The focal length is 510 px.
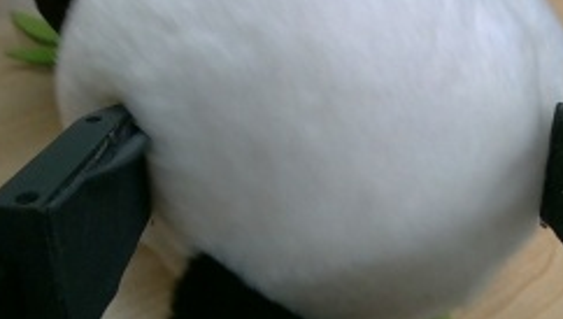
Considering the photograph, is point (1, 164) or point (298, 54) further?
point (1, 164)

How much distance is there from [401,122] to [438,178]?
0.011 meters

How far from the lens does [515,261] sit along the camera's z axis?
195 millimetres

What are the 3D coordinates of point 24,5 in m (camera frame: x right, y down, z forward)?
(-0.104, -0.062, 0.203)

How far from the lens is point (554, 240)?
0.668ft

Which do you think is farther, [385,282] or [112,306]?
[112,306]

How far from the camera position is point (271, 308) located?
0.090 metres

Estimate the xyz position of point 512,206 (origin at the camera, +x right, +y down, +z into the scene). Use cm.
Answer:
(4.2, 0.8, 9.0)

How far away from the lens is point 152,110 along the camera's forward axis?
0.282 ft

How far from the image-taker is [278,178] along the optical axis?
0.269 feet

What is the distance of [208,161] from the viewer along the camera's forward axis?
0.085 metres

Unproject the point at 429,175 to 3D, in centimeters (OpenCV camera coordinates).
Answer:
(2.4, 0.3, 8.2)

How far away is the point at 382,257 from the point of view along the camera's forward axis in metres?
0.084

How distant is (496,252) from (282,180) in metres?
0.042

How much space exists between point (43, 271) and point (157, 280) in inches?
3.92

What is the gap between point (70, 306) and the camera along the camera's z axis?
2.72 inches

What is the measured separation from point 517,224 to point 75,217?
0.245 ft

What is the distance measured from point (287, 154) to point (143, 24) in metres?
0.033

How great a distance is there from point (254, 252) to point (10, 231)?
0.038m

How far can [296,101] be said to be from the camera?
7.8 centimetres

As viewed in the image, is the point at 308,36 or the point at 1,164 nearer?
the point at 308,36
